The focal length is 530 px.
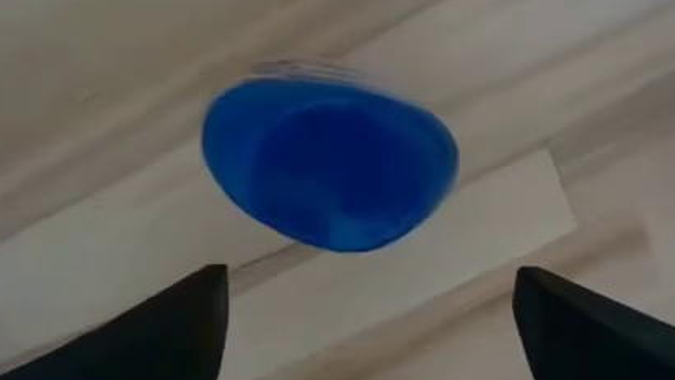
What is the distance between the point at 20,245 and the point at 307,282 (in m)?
0.123

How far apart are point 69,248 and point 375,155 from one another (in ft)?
0.534

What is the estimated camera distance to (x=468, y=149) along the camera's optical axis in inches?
8.51

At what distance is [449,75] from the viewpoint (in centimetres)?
20.6

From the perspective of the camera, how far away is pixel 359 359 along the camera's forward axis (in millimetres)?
247

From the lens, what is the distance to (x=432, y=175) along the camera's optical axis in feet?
0.432

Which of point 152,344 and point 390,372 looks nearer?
point 152,344

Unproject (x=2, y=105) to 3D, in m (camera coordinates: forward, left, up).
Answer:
(0.203, 0.130, 0.033)

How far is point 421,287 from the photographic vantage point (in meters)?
0.236

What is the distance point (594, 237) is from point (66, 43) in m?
0.230

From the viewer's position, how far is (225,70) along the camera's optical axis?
0.664 ft

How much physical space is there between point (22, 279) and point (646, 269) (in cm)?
27.7

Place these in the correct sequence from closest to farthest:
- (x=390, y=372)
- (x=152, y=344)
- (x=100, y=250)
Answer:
1. (x=152, y=344)
2. (x=100, y=250)
3. (x=390, y=372)

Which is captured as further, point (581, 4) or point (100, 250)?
point (100, 250)

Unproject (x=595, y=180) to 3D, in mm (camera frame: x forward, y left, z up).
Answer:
(223, -109, 4)

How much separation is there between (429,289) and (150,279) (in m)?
0.123

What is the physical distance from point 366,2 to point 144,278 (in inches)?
5.79

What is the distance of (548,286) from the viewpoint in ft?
0.314

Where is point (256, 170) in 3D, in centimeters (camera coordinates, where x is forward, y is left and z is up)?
(12.2, 1.9, 0.4)

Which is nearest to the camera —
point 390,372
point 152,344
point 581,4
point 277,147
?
point 152,344

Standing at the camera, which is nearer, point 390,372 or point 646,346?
point 646,346

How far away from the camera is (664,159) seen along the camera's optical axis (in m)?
0.221

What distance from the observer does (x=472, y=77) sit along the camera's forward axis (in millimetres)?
207
